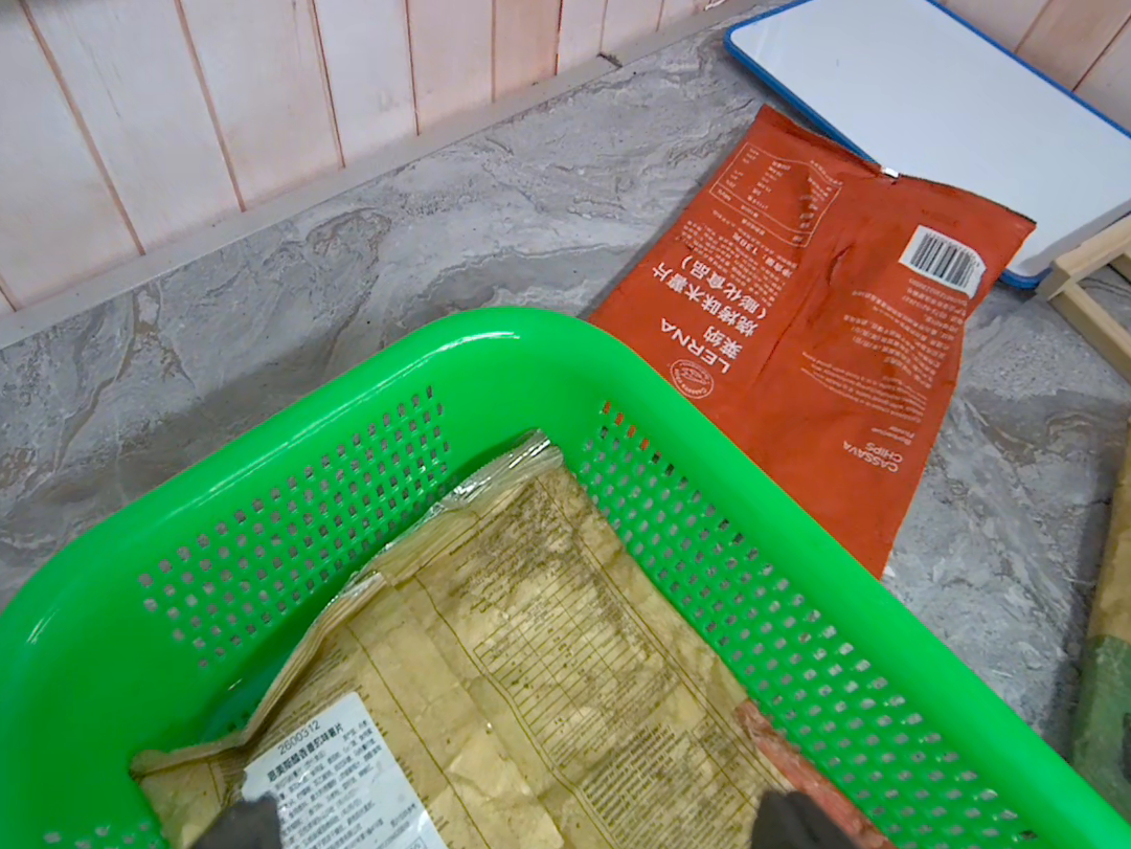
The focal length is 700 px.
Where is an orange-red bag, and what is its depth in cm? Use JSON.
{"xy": [823, 268], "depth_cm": 43.8}
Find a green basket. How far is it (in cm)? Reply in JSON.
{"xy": [133, 652], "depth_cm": 24.6}
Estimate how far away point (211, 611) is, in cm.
26.3
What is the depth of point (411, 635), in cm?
27.9
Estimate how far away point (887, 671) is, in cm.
23.8
